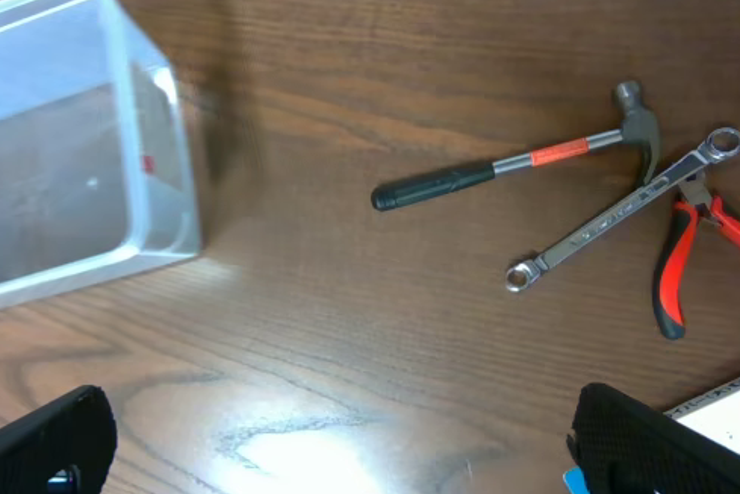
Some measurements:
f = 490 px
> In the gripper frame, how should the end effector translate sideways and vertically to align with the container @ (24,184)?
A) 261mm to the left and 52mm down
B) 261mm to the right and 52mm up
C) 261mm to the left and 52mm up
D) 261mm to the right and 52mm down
A)
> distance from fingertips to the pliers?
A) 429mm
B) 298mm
B)
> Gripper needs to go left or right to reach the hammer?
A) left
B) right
B)
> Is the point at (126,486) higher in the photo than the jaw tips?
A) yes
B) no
B)
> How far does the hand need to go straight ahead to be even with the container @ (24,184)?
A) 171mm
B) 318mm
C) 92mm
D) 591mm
B)
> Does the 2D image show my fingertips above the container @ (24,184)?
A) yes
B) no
B)
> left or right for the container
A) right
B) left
B)
